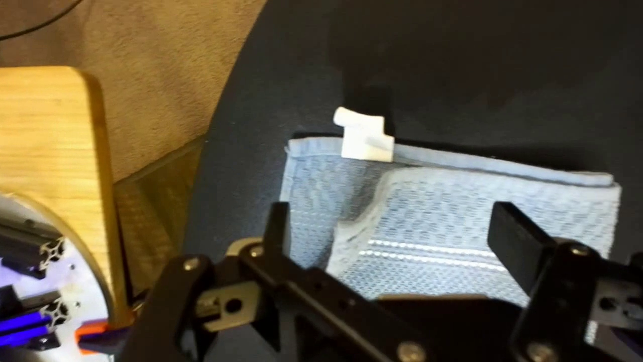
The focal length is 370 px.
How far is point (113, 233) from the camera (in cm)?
36.6
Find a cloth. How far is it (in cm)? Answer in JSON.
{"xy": [389, 219], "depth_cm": 24.4}
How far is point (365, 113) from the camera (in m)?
0.259
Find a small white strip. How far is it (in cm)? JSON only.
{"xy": [449, 250], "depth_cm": 23.9}
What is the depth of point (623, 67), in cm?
22.4
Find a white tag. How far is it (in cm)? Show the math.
Location: (367, 145)
Opposite edges: (360, 159), (366, 114)
Size in the image = sqrt((366 - 360)^2 + (159 - 114)^2) = 45 px
Actual size: about 2.9 cm
Depth = focal length * actual size / size in the image = 370 * 2.9 / 45 = 23.8 cm
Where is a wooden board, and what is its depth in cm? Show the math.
Location: (54, 150)
Opposite edges: (22, 201), (112, 190)
Size in the image = sqrt((112 - 22)^2 + (201 - 190)^2) = 91 px
Actual size: about 8.6 cm
Depth = focal length * actual size / size in the image = 370 * 8.6 / 91 = 35.0 cm
